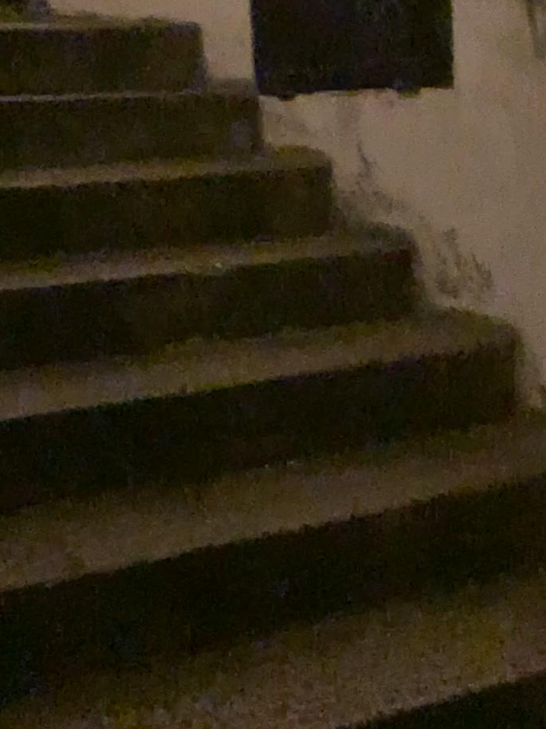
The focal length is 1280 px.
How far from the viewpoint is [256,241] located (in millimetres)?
2841

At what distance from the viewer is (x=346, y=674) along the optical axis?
6.16ft

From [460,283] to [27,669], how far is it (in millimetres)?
1230

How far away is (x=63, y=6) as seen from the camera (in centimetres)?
404

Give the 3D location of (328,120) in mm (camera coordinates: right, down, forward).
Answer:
(129, -567, 2950)

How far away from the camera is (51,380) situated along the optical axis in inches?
90.7

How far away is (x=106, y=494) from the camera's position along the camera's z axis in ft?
7.07

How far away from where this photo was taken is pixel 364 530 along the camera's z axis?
6.96 feet

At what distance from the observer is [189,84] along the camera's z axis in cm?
333

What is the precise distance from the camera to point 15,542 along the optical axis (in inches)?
77.8

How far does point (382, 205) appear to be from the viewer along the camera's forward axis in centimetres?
282

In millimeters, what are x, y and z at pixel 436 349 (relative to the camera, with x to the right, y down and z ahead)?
(321, -30, 2516)

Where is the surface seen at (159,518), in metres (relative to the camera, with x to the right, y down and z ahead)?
(-0.18, 0.24, 2.07)
